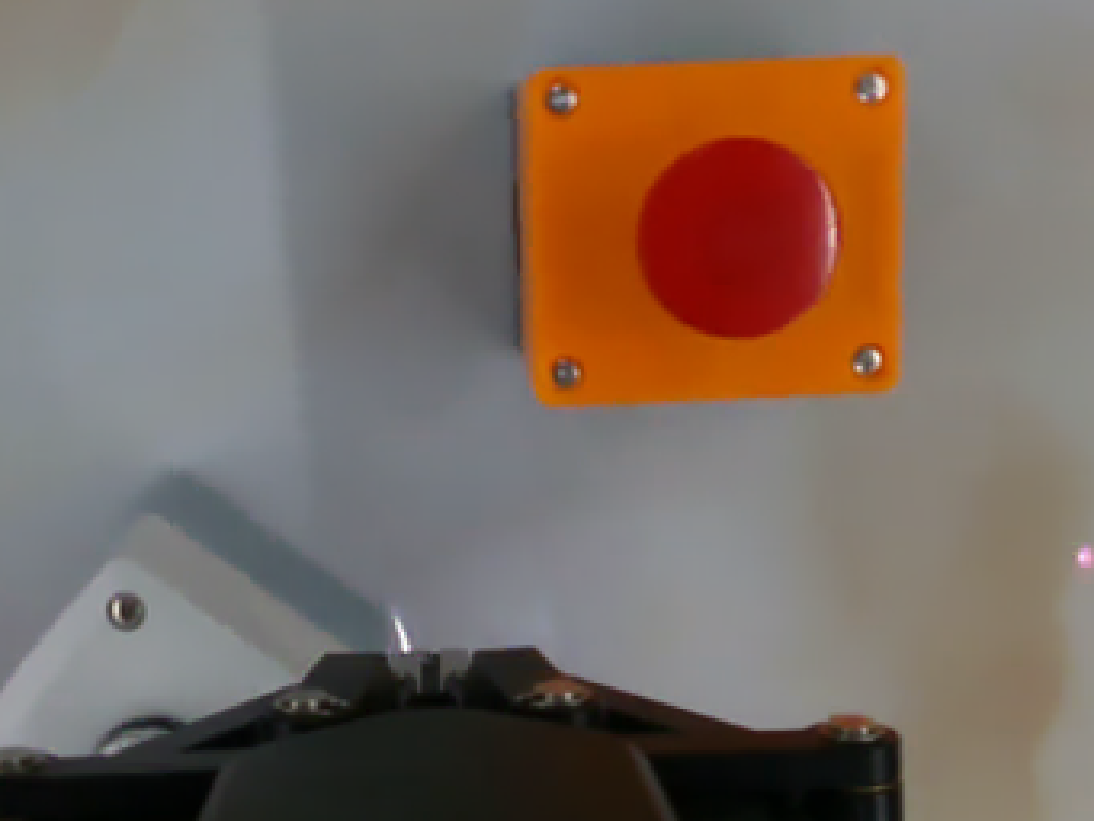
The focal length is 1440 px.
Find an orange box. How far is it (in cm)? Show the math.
Pixel: (710, 232)
Edges: (522, 238), (900, 225)
Apparent size = √((900 - 522)² + (238 - 225)²) = 378 px
Physical size ≈ 7.9 cm
Distance = focal length × physical size / apparent size = 1440 × 7.9 / 378 = 30.1 cm
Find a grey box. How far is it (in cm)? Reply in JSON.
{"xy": [158, 639], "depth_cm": 30.5}
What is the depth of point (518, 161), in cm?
33.4
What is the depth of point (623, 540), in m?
0.380
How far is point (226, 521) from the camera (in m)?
0.372
